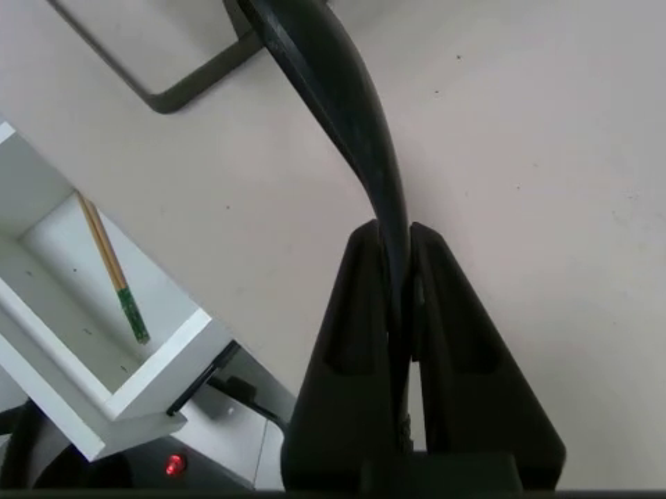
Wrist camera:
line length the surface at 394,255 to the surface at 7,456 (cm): 79.5
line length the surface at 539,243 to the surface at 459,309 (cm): 10.2
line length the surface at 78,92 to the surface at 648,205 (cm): 25.0
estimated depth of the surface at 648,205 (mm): 184
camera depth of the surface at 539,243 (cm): 17.9
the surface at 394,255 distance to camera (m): 0.107
